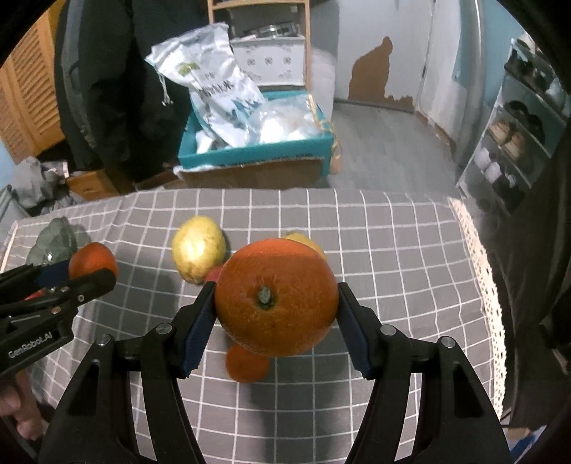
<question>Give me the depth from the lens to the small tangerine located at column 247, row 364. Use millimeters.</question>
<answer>175 millimeters</answer>
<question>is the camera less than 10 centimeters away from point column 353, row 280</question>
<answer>no</answer>
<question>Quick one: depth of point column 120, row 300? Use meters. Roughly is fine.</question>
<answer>0.23 meters</answer>
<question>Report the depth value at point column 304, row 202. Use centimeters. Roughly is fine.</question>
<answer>30 centimeters</answer>
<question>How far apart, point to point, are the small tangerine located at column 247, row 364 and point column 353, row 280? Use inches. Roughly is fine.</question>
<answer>6 inches</answer>
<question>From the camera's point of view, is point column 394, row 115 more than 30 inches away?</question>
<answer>yes</answer>
